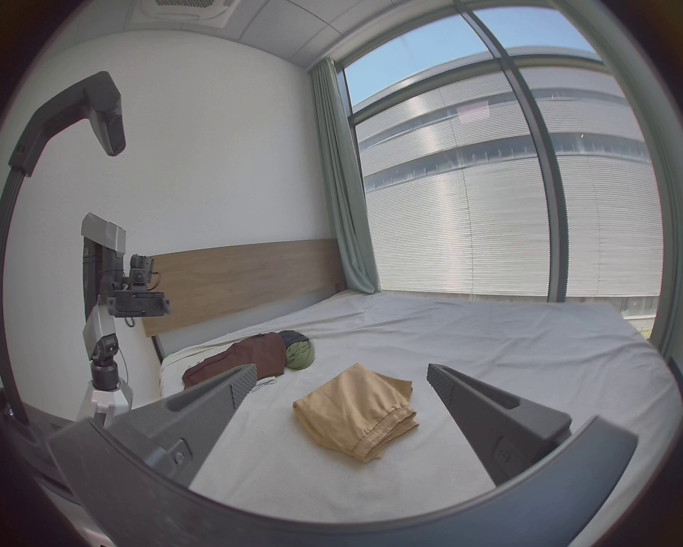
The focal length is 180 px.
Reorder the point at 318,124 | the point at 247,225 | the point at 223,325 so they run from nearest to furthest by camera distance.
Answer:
the point at 223,325
the point at 247,225
the point at 318,124

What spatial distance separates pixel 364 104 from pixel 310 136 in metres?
0.61

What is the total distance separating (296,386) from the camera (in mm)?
505

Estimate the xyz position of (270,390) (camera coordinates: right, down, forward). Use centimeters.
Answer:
(-21.8, 35.9, 49.1)

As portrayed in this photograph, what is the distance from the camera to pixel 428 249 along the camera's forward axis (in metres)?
1.24

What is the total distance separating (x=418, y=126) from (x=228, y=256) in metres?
1.61

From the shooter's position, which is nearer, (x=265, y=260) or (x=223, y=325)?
(x=223, y=325)

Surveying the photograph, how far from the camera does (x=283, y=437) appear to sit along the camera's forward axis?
319 millimetres

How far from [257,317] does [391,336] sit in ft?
2.70

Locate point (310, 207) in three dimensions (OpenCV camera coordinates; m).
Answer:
(-0.253, -0.558, 1.489)

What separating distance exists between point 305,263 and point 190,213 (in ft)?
2.75

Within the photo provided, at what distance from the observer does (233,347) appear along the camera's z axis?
62.5 cm

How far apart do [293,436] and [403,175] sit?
1567 mm

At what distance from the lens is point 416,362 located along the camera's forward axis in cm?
54.1

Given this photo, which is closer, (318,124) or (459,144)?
(459,144)

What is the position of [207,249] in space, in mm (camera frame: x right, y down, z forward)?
(-744, -137, 890)

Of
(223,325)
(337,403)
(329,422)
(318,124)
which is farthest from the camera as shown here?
(318,124)

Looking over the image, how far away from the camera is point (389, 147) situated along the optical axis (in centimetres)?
128.9

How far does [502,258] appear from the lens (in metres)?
0.94

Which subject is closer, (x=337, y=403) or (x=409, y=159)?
(x=337, y=403)

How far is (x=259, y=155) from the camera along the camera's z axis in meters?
1.14

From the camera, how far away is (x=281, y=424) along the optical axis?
35.9 cm

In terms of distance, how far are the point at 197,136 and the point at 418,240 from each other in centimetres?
166.4
